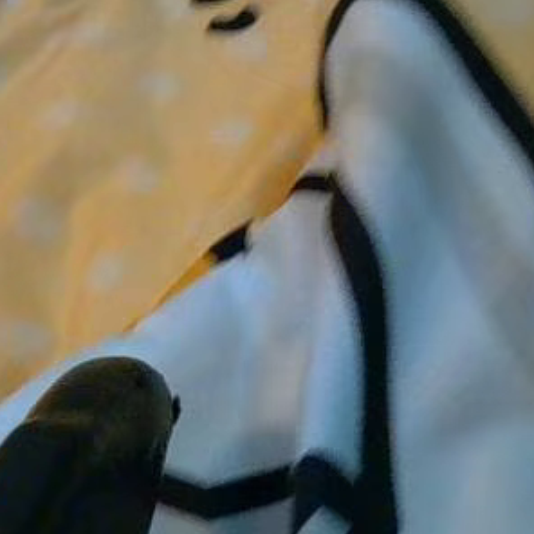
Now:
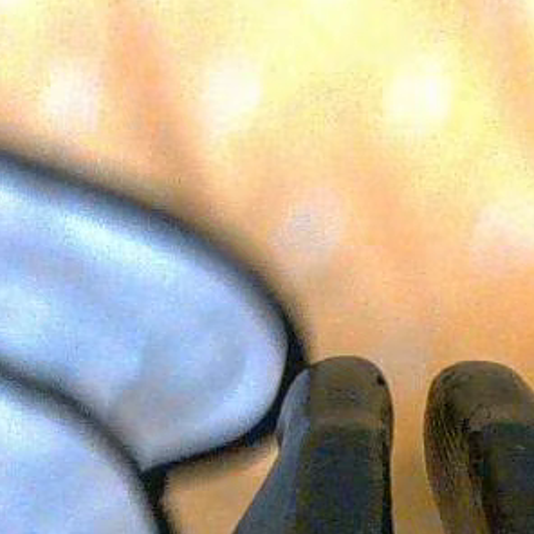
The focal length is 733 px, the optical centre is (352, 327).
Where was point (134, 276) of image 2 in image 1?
out of view
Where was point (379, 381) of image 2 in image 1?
on the gripper
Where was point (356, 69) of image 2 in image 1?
out of view
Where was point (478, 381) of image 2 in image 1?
on the gripper
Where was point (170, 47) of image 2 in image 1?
out of view
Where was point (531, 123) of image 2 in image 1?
out of view
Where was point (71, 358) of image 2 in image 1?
out of view
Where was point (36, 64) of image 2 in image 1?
out of view
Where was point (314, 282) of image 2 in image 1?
out of view
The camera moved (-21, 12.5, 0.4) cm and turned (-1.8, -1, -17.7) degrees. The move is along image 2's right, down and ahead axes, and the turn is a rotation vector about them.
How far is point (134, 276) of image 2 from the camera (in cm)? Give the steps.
Same point in image 1: out of view, so can't triangulate
Depth by eye: about 13.8 cm
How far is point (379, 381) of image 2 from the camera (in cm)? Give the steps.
Same point in image 1: it moves with the camera, so can't triangulate
Depth by eye: about 9.6 cm
